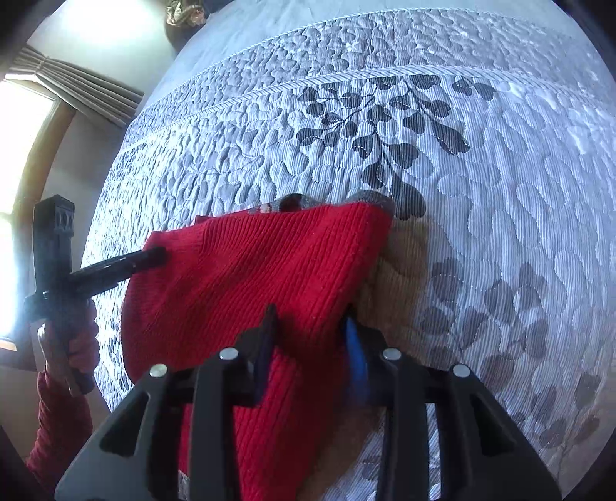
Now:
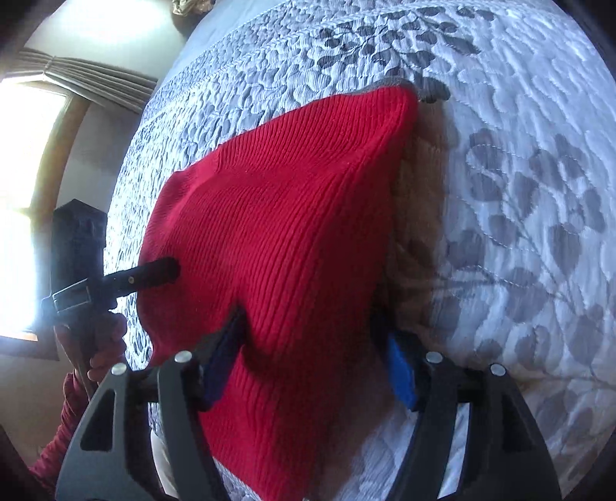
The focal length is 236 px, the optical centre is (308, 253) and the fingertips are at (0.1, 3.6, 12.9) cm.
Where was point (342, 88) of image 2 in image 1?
[318, 178]
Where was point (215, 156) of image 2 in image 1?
[199, 234]
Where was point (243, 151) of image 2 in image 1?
[227, 239]
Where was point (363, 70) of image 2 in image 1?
[342, 159]
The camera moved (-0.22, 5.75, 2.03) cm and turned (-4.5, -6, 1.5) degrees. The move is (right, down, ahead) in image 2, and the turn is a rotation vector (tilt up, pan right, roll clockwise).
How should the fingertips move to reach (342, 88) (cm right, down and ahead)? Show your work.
In image 1: (318, 178)
Lens distortion: too large to triangulate
Depth ≈ 15.1 cm
Right of the camera ≈ 2.7 cm
Down from the camera ≈ -13.0 cm
From the fingertips = (right, down, depth) − fingertips = (2.7, -13.0, 15.1) − (0.1, 3.6, 12.9) = (2.6, -16.6, 2.2) cm
Is that point where the fingertips would close? no
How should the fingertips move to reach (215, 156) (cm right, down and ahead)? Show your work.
In image 1: (199, 234)
Lens distortion: too large to triangulate
Depth ≈ 19.4 cm
Right of the camera ≈ -8.6 cm
Down from the camera ≈ -8.9 cm
From the fingertips = (right, down, depth) − fingertips = (-8.6, -8.9, 19.4) − (0.1, 3.6, 12.9) = (-8.7, -12.5, 6.5) cm
Is that point where the fingertips would close? no
